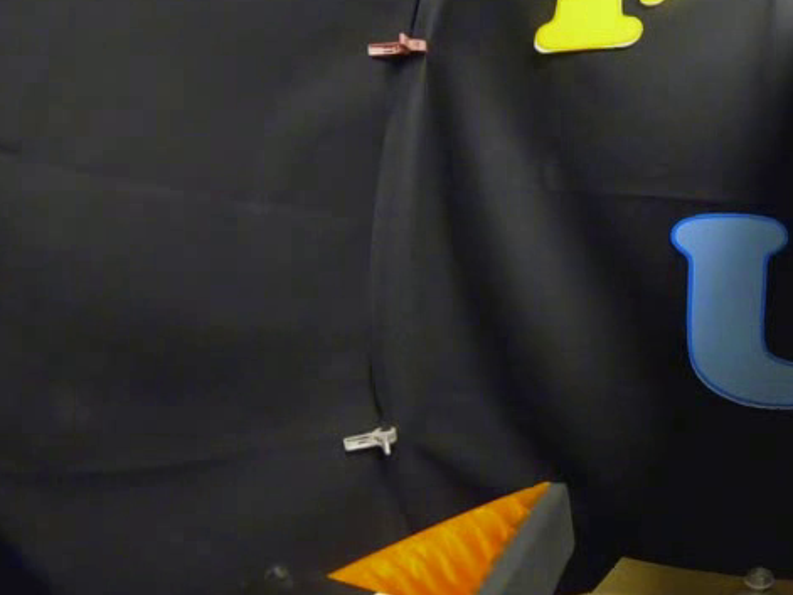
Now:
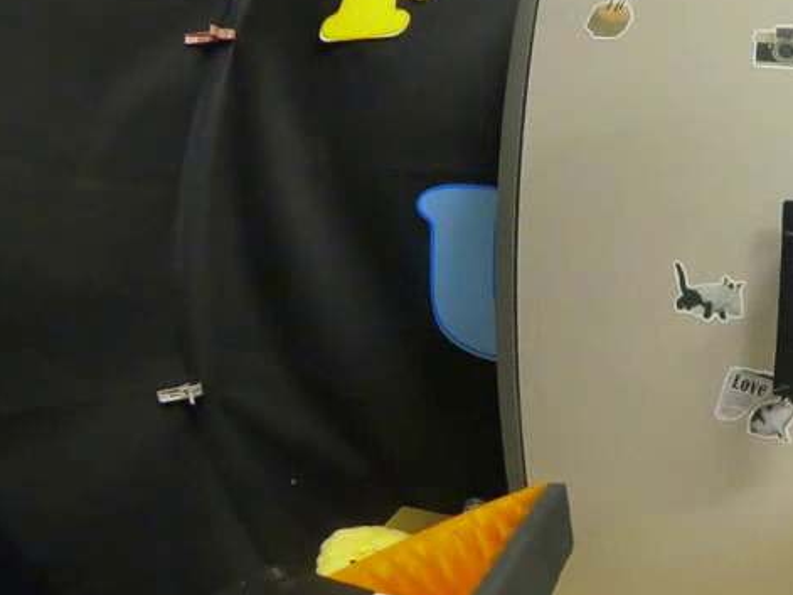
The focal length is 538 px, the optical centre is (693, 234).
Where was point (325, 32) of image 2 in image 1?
[541, 43]
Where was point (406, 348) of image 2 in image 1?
[654, 393]
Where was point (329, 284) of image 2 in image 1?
[562, 322]
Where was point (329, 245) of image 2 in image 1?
[562, 279]
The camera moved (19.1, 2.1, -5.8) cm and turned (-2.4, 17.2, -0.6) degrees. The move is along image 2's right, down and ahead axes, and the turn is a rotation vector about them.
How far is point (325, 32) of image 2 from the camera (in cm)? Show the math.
Same point in image 1: (541, 43)
Lens distortion: too large to triangulate
Depth ≈ 76.9 cm
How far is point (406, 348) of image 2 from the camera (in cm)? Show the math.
Same point in image 1: (654, 393)
Lens distortion: too large to triangulate
Depth ≈ 80.0 cm
